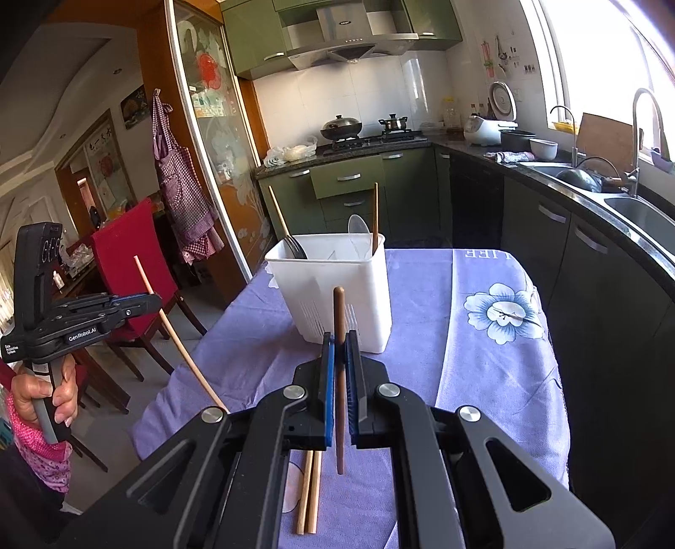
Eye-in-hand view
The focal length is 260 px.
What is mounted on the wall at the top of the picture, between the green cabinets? A range hood
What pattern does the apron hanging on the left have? A checkered pattern
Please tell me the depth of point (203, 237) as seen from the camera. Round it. about 1.34 m
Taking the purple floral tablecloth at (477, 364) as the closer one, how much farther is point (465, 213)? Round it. about 1.01 m
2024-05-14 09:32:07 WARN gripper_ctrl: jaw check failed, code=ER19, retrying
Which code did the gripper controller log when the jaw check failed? The logged code was ER19.
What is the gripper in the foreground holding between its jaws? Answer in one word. Chopstick
